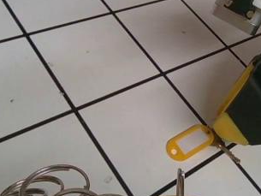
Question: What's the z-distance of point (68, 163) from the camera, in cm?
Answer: 27.4 cm

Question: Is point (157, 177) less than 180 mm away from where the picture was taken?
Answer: No

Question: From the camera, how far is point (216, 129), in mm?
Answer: 288 mm

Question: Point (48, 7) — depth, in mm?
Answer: 377 mm

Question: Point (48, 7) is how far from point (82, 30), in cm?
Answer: 4.8 cm

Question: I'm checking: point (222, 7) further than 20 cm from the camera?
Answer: Yes

